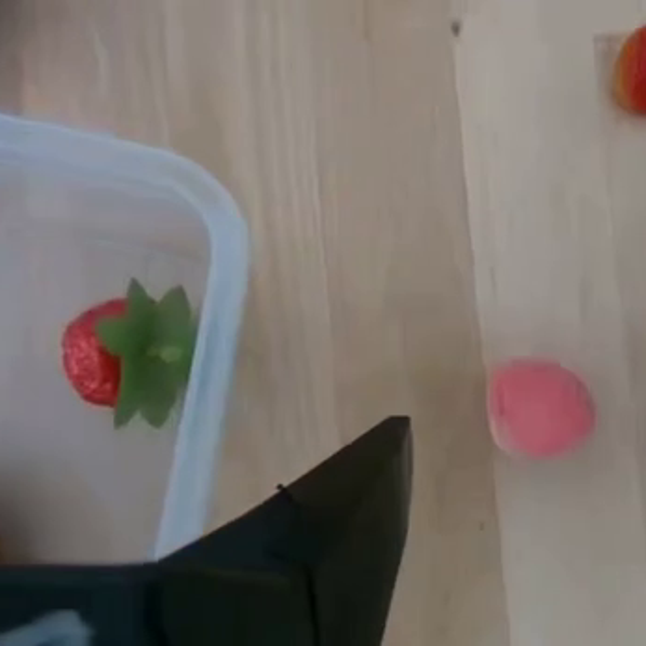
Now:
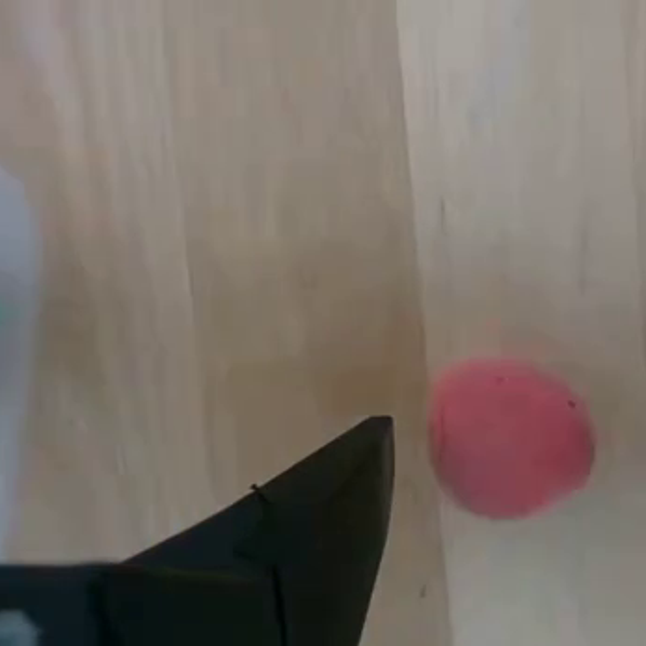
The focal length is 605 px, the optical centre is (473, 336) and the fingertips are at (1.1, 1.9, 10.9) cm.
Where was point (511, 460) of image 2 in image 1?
[542, 423]
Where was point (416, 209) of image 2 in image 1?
[475, 271]
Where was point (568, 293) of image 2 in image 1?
[575, 320]
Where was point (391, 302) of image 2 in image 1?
[459, 331]
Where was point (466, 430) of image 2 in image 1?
[515, 403]
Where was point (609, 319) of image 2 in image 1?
[602, 335]
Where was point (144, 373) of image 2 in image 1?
[298, 378]
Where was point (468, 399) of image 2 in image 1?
[516, 382]
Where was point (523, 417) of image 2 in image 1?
[550, 395]
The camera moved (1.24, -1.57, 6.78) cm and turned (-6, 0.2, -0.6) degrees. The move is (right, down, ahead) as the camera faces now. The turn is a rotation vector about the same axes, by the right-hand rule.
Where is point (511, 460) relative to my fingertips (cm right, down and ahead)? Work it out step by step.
In image 1: (542, 423)
Lens distortion: small
Without the rotation = (542, 423) rotated by (6, -0.2, 0.6) degrees = (539, 360)
Shift in y = 360 − 460 = -100 px
Pixels from centre = 360 − 336 = 24 px
Depth = (focal length × move down − pixels from centre × move ahead) / shift = (605 × (-1.57) − 24 × 6.78) / (-100) = (-949.85 − 162.72) / (-100) = -1112.57 / (-100) = 11.1 cm
Right of the camera = (x − centre x) × depth / focal length = (511 − 473) × 11.1 / 605 = 0.7 cm
Down from the camera = (y − centre y) × depth / focal length = (460 − 336) × 11.1 / 605 = 2.3 cm
From the fingertips = (right, down, depth) − fingertips = (0.7, 2.3, 11.1) − (1.1, 1.9, 10.9) = (-0.4, 0.4, 0.2) cm
If I closed now, would that point be between the fingertips? yes
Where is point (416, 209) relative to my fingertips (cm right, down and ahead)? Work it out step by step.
In image 1: (475, 271)
Lens distortion: small
Without the rotation = (475, 271) rotated by (6, -0.2, 0.6) degrees = (474, 206)
Shift in x = 474 − 416 = 58 px
Pixels from centre = 474 − 473 = 1 px
Depth = (focal length × move right − pixels from centre × move ahead) / shift = (605 × 1.24 − 1 × 6.78) / 58 = (750.2 − 6.78) / 58 = 743.42 / 58 = 12.8 cm
Right of the camera = (x − centre x) × depth / focal length = (416 − 473) × 12.8 / 605 = -1.2 cm
Down from the camera = (y − centre y) × depth / focal length = (209 − 336) × 12.8 / 605 = -2.7 cm
From the fingertips = (right, down, depth) − fingertips = (-1.2, -2.7, 12.8) − (1.1, 1.9, 10.9) = (-2.3, -4.6, 1.9) cm
If I closed now, would that point be between the fingertips? no
